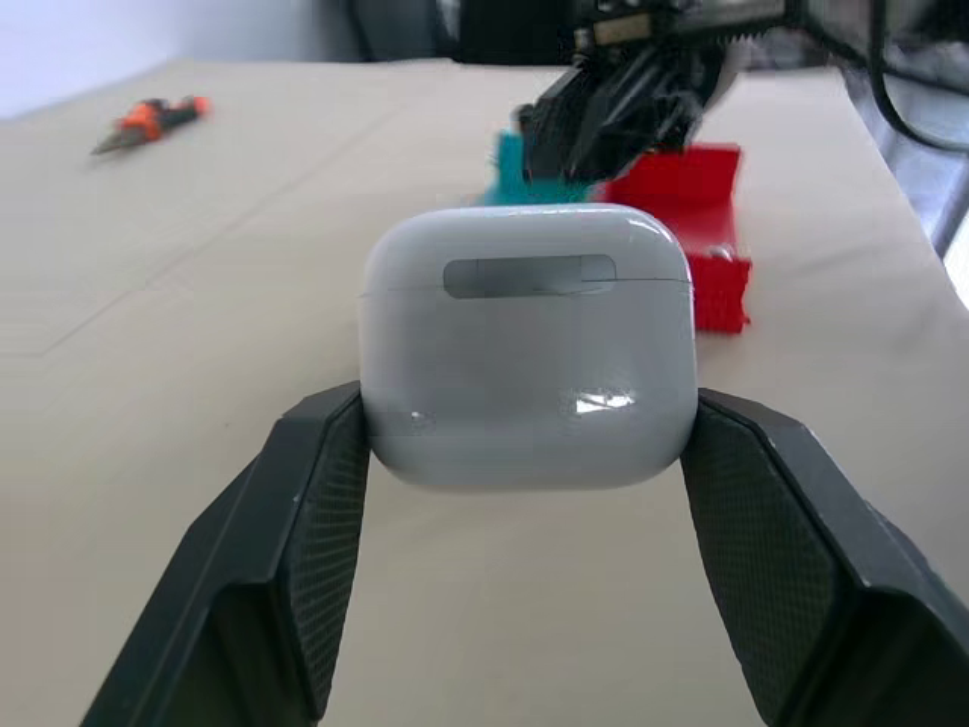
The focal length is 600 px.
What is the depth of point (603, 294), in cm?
8.9
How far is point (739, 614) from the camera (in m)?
0.075
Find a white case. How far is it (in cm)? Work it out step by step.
Position in the image: (530, 359)
Opposite edges: (360, 348), (693, 344)
Size in pixels = sqrt((693 - 360)^2 + (348 - 344)^2) = 333 px
Actual size ≈ 5.1 cm
Depth = focal length * actual size / size in pixels = 600 * 5.1 / 333 = 9.2 cm
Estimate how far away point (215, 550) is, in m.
0.062
